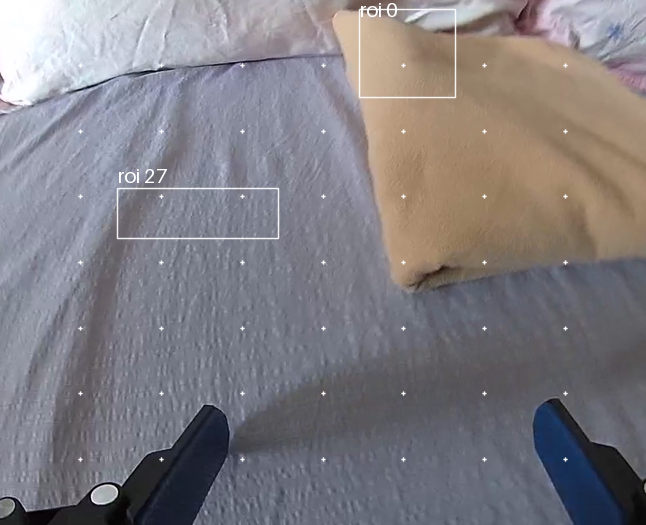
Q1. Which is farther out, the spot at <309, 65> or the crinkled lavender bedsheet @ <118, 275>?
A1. The spot at <309, 65>.

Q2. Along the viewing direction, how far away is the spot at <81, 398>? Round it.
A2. 12 centimeters.

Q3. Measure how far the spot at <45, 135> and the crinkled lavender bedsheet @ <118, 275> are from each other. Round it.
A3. 20 centimeters.

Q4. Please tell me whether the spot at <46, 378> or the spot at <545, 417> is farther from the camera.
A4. The spot at <46, 378>.

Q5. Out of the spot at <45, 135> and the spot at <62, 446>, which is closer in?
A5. The spot at <62, 446>.

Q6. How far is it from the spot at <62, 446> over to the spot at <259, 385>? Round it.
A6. 8 centimeters.

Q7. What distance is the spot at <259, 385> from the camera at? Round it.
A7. 14 centimeters.

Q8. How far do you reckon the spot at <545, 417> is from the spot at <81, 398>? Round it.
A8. 15 centimeters.

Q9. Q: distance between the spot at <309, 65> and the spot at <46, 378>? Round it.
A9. 31 centimeters.

